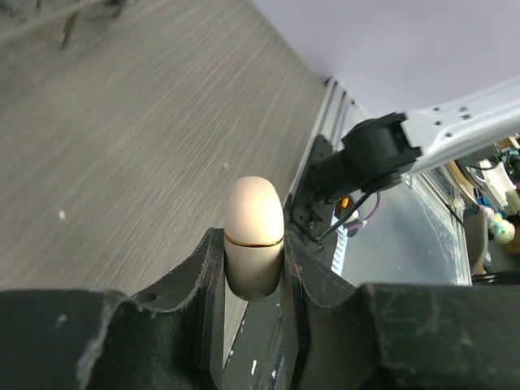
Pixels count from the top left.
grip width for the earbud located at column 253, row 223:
21 mm
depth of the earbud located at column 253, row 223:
114 mm
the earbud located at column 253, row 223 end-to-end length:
48 mm
